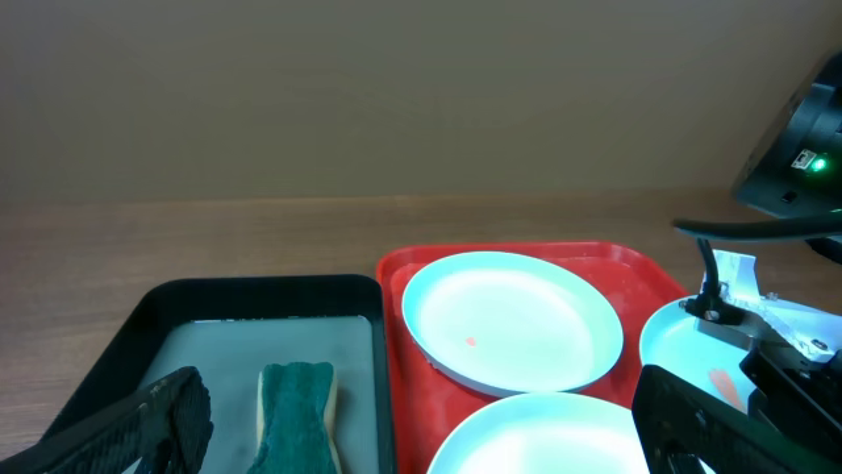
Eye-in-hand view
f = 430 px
Q: Distance from the end of the fingers to the sponge, please. Answer in a sentence.
A: The gap from the gripper tips to the sponge is around 20.4 cm.
Q: Please say whether the white plate at [516, 328] lies to the right of the robot's hand. (Y/N)
A: Y
Q: Which way to the tray at [434, 402] from the tool tip, left or right? Answer in a sentence.
A: For alignment with the tray at [434, 402], the direction of travel is right.
Q: How deep is the white plate at [516, 328] relative to the fingertips, in the gripper's pointing direction? Answer in a sentence.
A: Depth-wise, along the approach, the white plate at [516, 328] lies in front of the fingers by 23.4 cm.
Q: Up or down from the gripper's aim in the wrist cam: how far to the tray at [434, 402]? Answer in a sentence.
A: For the arm to point straight at the tray at [434, 402], its up/down shift in the gripper's own frame is 16.8 cm down.
